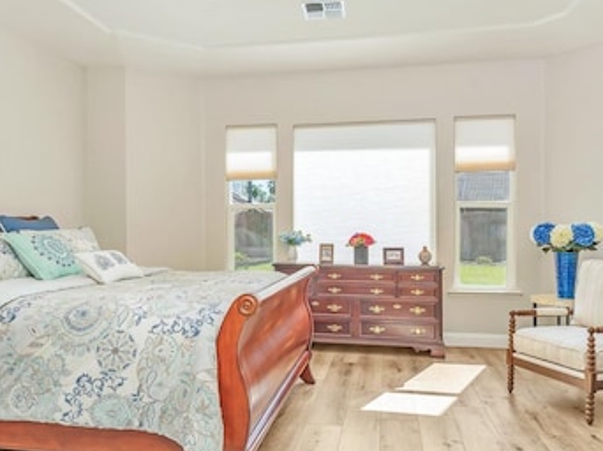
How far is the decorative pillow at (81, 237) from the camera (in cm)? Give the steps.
Endpoints: (56, 231), (100, 248)
Actual size ≈ 36.1 cm
Size in pixels = √((100 − 56)² + (248 − 231)²) = 47 px
Focal length ≈ 500 px
Distance from the camera = focal length × actual size / size in pixels = 500 × 36.1 / 47 = 384.0 cm
